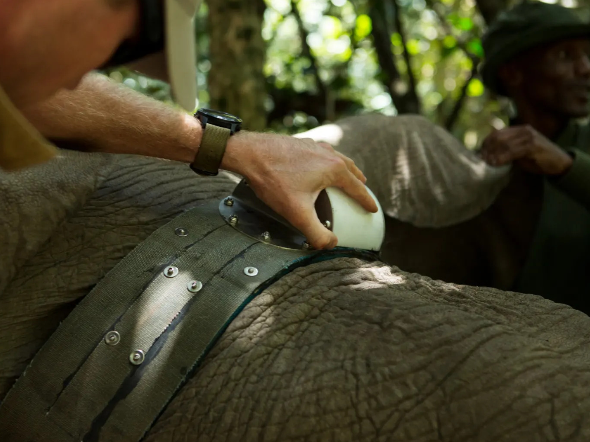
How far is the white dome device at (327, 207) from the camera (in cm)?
200.4
